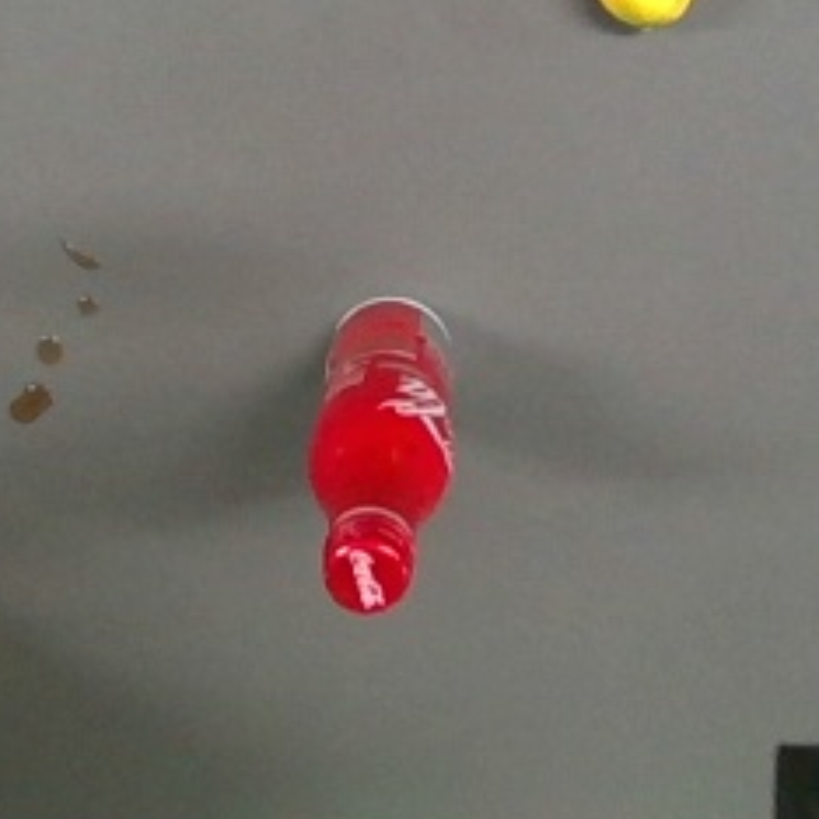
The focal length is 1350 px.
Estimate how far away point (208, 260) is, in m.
0.573
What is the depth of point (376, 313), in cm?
57.2
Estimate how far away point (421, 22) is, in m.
0.540
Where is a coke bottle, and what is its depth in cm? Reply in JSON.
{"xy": [379, 463], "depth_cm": 45.3}
